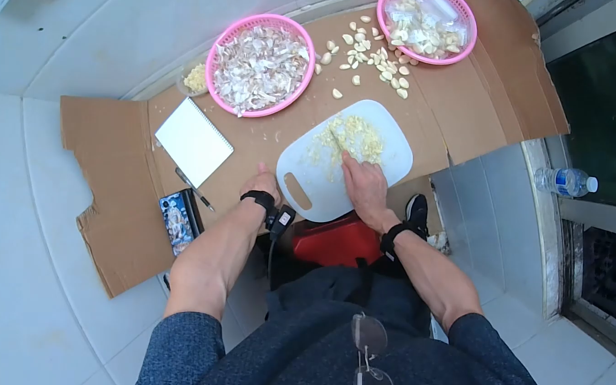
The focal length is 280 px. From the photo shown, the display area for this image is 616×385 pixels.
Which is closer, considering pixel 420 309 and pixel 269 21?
pixel 420 309

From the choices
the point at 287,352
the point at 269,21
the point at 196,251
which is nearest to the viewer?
the point at 287,352

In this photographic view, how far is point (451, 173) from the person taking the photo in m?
1.14

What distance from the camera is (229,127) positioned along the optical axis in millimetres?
667

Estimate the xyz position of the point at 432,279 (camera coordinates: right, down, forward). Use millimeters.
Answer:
(209, 140, 418)

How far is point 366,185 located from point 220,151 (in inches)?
14.26

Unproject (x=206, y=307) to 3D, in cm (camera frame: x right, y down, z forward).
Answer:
(-11.2, 12.6, 27.4)

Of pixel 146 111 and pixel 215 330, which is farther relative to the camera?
pixel 146 111

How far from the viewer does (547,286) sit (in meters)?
0.58

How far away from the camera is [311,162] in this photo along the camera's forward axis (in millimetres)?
654

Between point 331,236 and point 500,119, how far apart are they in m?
0.71

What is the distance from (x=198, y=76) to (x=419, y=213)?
1167 millimetres

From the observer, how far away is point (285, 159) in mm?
663

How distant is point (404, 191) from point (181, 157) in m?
1.18

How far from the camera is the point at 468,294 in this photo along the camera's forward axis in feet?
1.19

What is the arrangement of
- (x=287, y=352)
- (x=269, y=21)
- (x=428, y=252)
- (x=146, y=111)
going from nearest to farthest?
(x=287, y=352), (x=428, y=252), (x=269, y=21), (x=146, y=111)

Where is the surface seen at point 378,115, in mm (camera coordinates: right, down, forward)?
(166, -184, 633)

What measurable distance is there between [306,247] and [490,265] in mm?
778

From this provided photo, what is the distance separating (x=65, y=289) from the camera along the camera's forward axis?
1.123 feet

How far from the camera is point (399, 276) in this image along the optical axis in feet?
1.90

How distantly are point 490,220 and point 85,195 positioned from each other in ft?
4.07

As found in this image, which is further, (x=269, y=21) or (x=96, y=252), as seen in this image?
(x=269, y=21)

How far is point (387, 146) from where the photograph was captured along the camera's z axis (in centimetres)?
63.6
